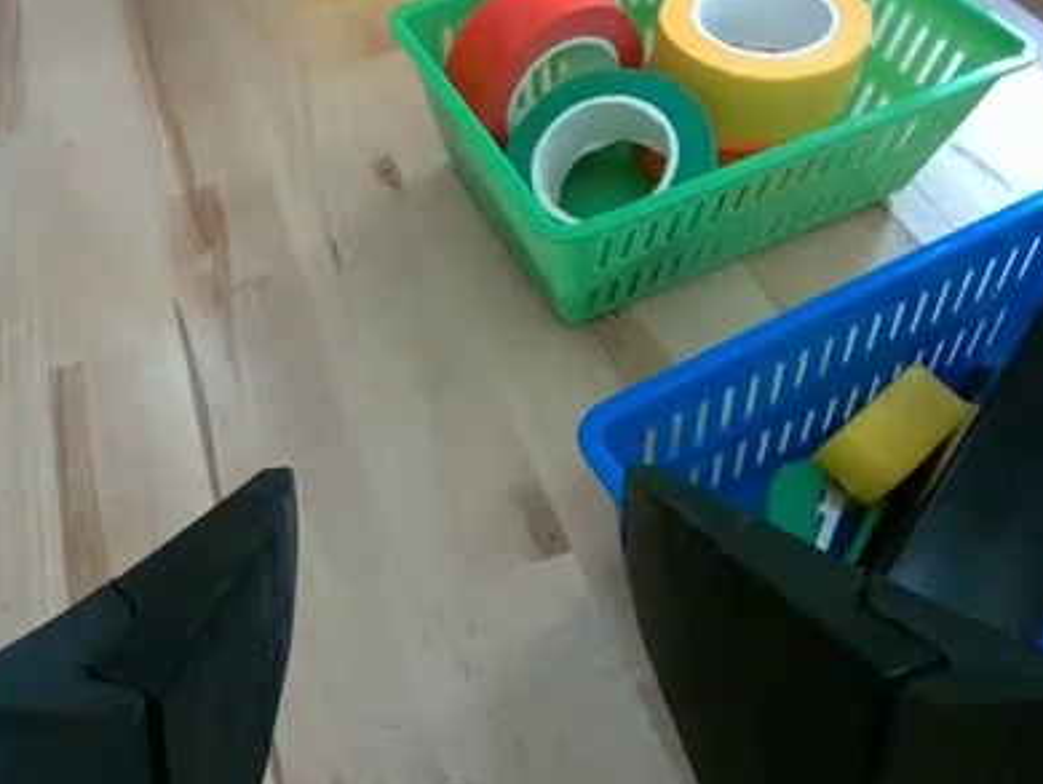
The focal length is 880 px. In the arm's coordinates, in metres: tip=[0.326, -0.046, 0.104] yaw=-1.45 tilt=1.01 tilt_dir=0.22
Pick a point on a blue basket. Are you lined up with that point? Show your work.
Blue basket: at (736, 413)
Spot straight below the gripper: (516, 747)
Offset right in the picture ≈ 0.058 m
Offset up in the picture ≈ 0.063 m
Picture right, in the arm's axes = (cos(yaw), sin(yaw)) = (cos(-1.45), sin(-1.45)) = (0.121, -0.993)
Picture up, in the arm's axes = (-sin(yaw), cos(yaw)) = (0.993, 0.121)
Move = offset right · picture right + offset up · picture up = 0.058 · (0.121, -0.993) + 0.063 · (0.993, 0.121) = (0.070, -0.050) m
Target = tip + move = (0.326, -0.046) + (0.070, -0.050) = (0.396, -0.096) m
Length of the move = √(0.070² + (-0.050)²) = 0.086 m
Lined up (within 0.02 m)? 0.086 ≥ 0.02, so no
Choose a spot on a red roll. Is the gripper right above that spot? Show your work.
Red roll: at (546, 14)
Spot straight below the gripper: (516, 747)
Offset right in the picture ≈ 0.027 m
Offset up in the picture ≈ 0.187 m
Picture right, in the arm's axes = (cos(yaw), sin(yaw)) = (cos(-1.45), sin(-1.45)) = (0.121, -0.993)
Picture up, in the arm's axes = (-sin(yaw), cos(yaw)) = (0.993, 0.121)
Move = offset right · picture right + offset up · picture up = 0.027 · (0.121, -0.993) + 0.187 · (0.993, 0.121) = (0.189, -0.004) m
Target = tip + move = (0.326, -0.046) + (0.189, -0.004) = (0.515, -0.050) m
Length of the move = √(0.189² + (-0.004)²) = 0.189 m
Lined up (within 0.02 m)? 0.189 ≥ 0.02, so no
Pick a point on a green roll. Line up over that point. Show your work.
Green roll: at (605, 108)
Spot straight below the gripper: (516, 747)
Offset right in the picture ≈ 0.041 m
Offset up in the picture ≈ 0.167 m
Picture right, in the arm's axes = (cos(yaw), sin(yaw)) = (cos(-1.45), sin(-1.45)) = (0.121, -0.993)
Picture up, in the arm's axes = (-sin(yaw), cos(yaw)) = (0.993, 0.121)
Move = offset right · picture right + offset up · picture up = 0.041 · (0.121, -0.993) + 0.167 · (0.993, 0.121) = (0.171, -0.021) m
Target = tip + move = (0.326, -0.046) + (0.171, -0.021) = (0.497, -0.067) m
Length of the move = √(0.171² + (-0.021)²) = 0.172 m
Lined up already (within 0.02 m)? 0.172 ≥ 0.02, so no
